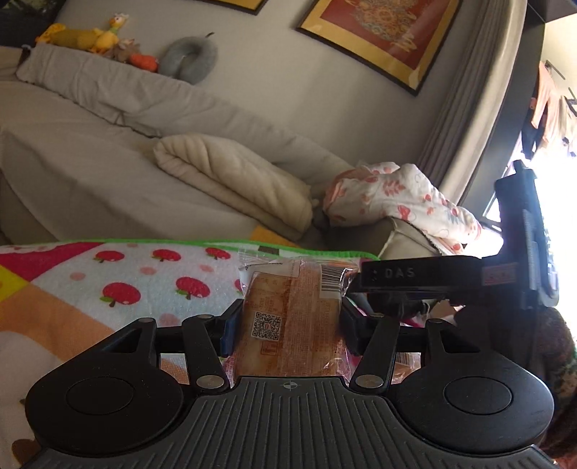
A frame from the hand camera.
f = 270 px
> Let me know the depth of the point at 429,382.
6cm
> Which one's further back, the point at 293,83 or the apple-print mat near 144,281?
the point at 293,83
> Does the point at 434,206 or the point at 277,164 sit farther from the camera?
the point at 277,164
